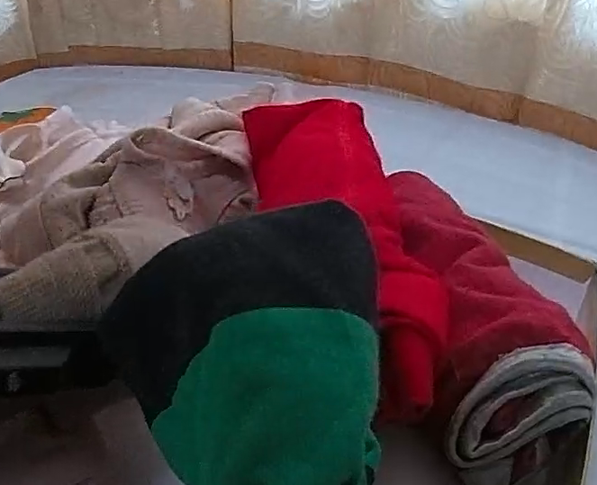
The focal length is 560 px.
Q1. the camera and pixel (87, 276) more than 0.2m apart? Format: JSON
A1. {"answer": false}

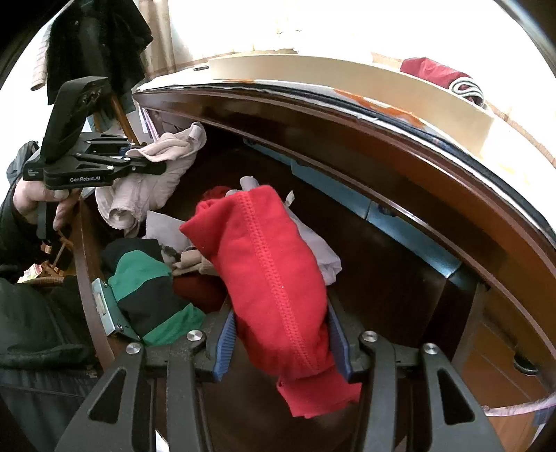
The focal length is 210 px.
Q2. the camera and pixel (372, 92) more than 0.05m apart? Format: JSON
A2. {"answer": true}

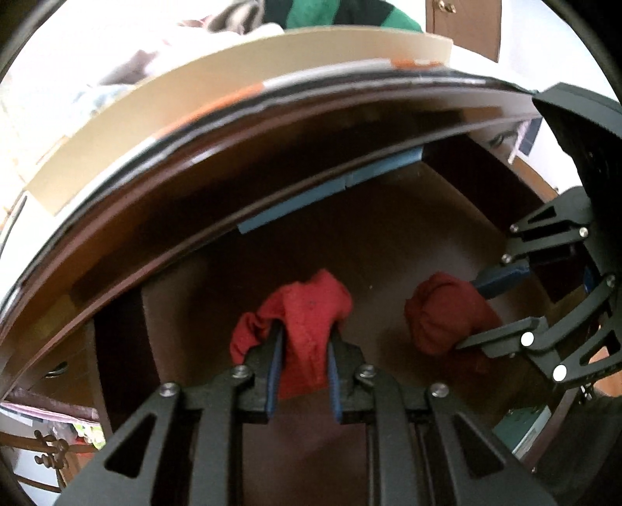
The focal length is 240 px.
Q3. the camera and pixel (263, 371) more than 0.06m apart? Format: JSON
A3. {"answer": true}

